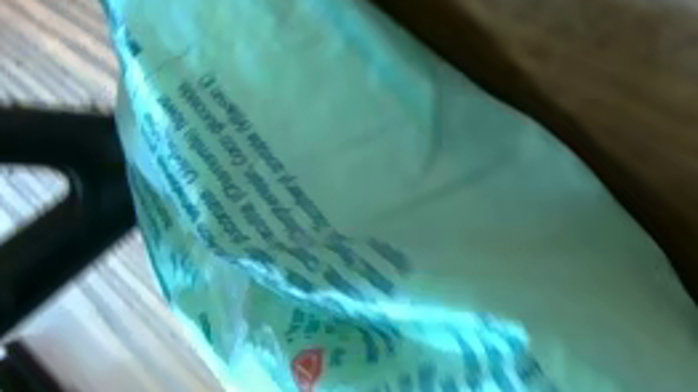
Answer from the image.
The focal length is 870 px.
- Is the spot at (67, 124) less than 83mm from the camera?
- No.
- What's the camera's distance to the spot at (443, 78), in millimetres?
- Measured from the camera, the spot at (443, 78) is 96mm away.
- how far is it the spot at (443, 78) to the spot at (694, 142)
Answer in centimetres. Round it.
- In the real scene, the spot at (443, 78) and the spot at (694, 142) are separated by 3cm, point to point.
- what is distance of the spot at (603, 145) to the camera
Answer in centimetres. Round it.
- Relative to the camera, the spot at (603, 145) sits at a depth of 9cm.
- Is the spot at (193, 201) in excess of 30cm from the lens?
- No.
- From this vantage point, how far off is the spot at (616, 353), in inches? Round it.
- The estimated depth of the spot at (616, 353) from the camera is 3in.
